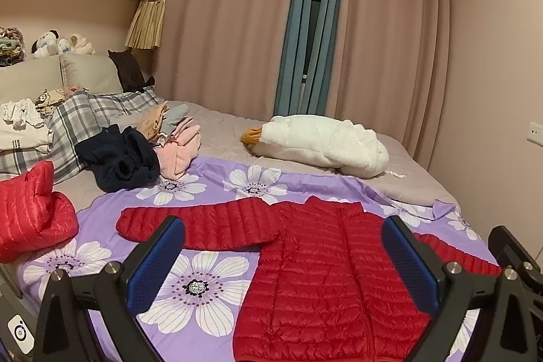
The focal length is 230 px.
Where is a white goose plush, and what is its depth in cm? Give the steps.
Position in the image: (320, 146)
Opposite edges: (252, 127), (388, 156)
Apparent size = sqrt((388 - 252)**2 + (156 - 127)**2) = 139 px
Physical size ~ 56.1 cm
Distance from the camera = focal length * physical size / apparent size = 230 * 56.1 / 139 = 92.8 cm
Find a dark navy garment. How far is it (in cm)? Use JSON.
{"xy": [122, 157], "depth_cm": 61.8}
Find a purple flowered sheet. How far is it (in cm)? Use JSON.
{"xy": [209, 180], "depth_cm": 81.0}
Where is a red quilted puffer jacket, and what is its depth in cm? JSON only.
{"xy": [323, 275], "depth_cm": 42.5}
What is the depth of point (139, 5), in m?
1.260
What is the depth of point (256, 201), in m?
0.605
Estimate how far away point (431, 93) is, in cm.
143.9
